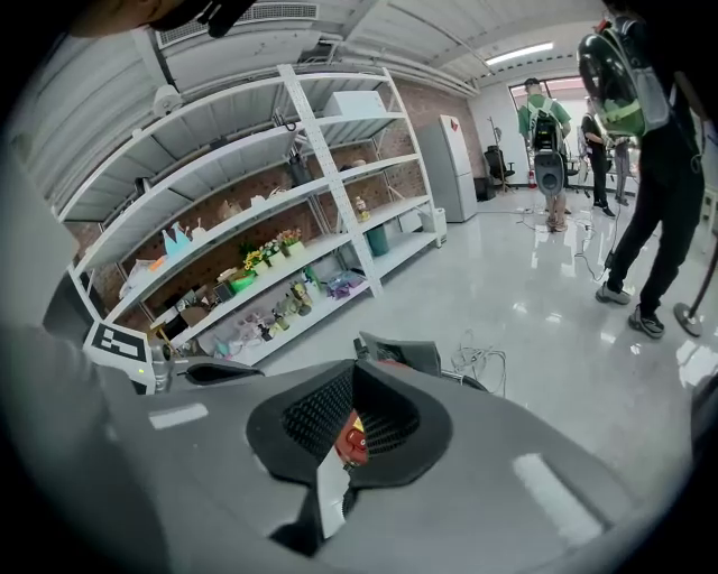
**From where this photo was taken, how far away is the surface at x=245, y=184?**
4.0 feet.

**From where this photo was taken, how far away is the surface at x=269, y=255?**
3.7 feet.

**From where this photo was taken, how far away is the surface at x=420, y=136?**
5.9 feet.

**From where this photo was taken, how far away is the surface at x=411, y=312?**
3.8 feet.

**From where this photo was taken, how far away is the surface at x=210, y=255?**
4.0 feet.

